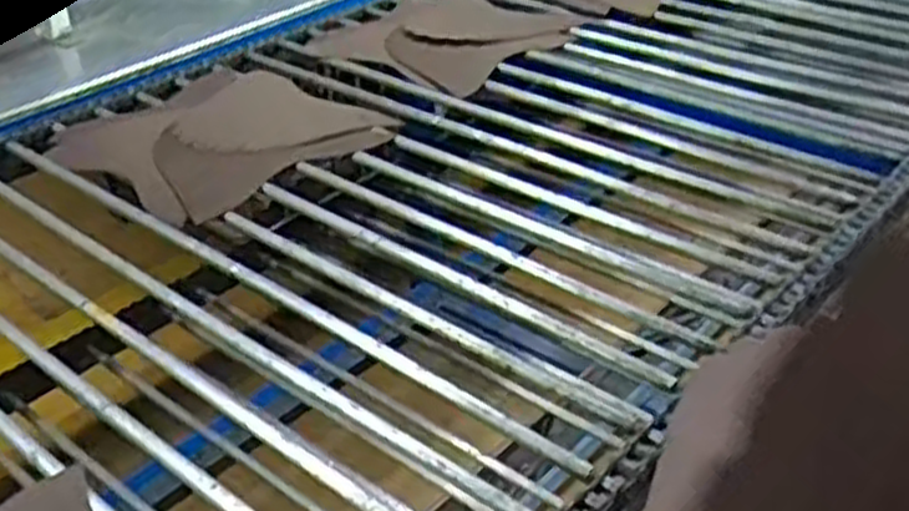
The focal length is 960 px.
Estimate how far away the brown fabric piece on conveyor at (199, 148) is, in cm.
109.3
